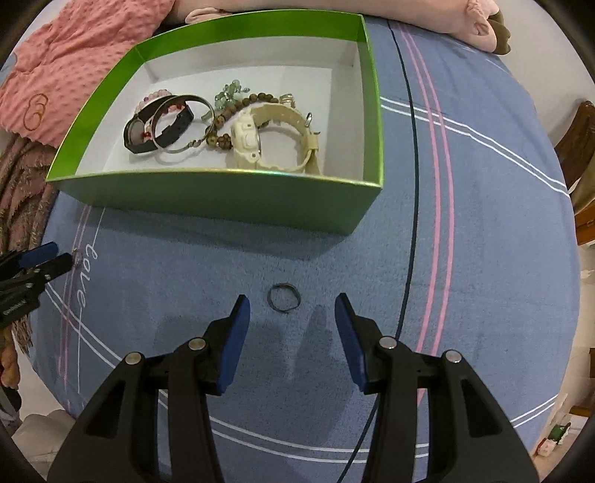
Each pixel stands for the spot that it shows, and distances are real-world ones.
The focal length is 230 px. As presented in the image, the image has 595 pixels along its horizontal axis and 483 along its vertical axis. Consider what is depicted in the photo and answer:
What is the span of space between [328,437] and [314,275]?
127mm

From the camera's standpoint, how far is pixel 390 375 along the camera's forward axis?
0.059m

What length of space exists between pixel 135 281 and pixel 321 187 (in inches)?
6.63

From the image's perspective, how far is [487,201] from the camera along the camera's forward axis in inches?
6.16

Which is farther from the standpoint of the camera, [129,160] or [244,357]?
[129,160]

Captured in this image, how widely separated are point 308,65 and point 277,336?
268 millimetres

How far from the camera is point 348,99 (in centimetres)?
18.1

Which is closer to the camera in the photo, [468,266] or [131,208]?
[468,266]

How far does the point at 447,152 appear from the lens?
0.170m

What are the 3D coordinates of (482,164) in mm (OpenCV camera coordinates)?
(194, -80, 165)

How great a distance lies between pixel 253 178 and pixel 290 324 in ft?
0.321

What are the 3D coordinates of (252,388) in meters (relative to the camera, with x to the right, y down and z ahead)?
(-0.029, 0.103, 0.136)

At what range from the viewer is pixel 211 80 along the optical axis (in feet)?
0.678

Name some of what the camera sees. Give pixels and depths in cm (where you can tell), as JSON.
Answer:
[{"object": "white floor", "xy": [38, 395]}, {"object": "black wristwatch", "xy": [139, 135], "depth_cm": 17.9}, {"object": "thin dark wire ring", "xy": [283, 297]}, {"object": "thin silver metal bangle", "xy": [185, 123]}, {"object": "cream plastic wristwatch", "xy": [260, 147]}]

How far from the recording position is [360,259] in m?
0.153

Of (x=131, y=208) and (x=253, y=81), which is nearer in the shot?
(x=131, y=208)

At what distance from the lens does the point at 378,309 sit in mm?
144

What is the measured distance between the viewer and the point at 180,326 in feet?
0.489
